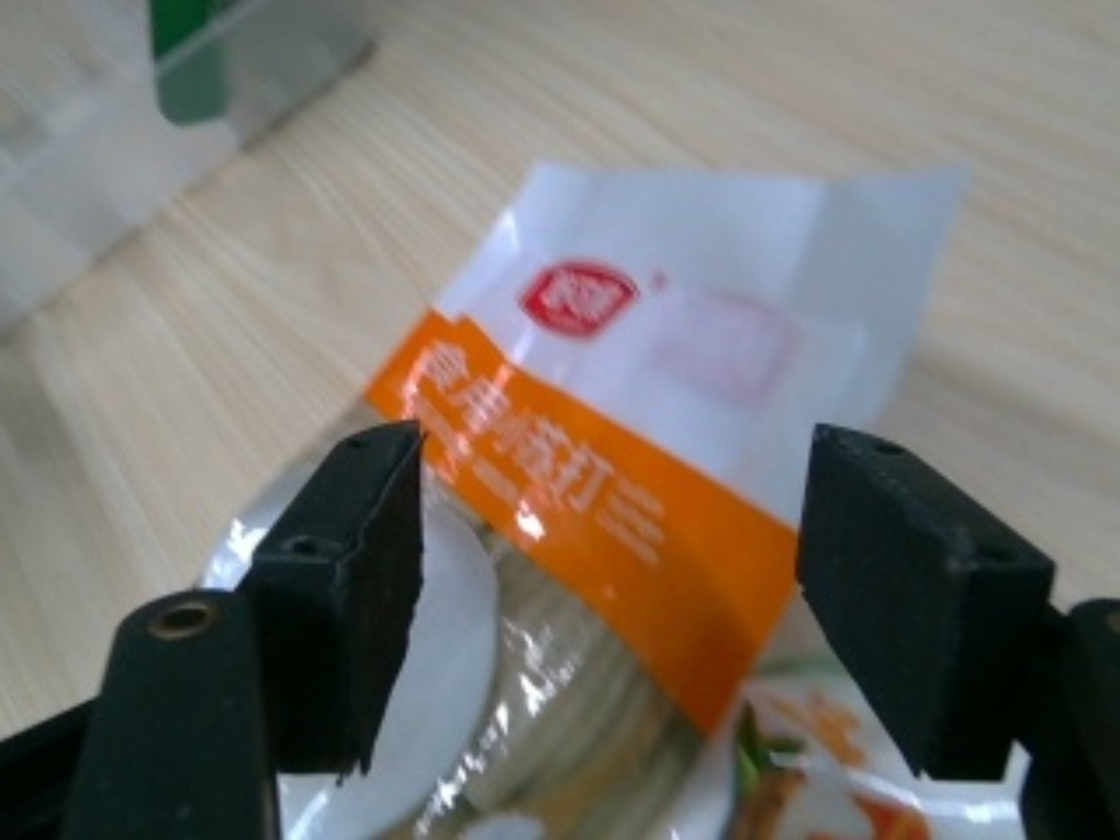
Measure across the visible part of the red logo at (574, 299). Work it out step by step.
True span: about 2.3 cm
Edge pixels: (546, 328), (608, 266)
Span in the image = sqrt((608 - 546)^2 + (328 - 266)^2) = 88 px
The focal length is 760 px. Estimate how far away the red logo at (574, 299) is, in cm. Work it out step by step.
Distance from the camera = focal length * true span / span in the image = 760 * 2.3 / 88 = 19.9 cm
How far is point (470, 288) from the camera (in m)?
0.225
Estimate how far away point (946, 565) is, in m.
0.069
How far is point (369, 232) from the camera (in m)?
0.282
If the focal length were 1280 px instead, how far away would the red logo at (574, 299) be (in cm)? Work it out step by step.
Distance from the camera = focal length * true span / span in the image = 1280 * 2.3 / 88 = 33.5 cm
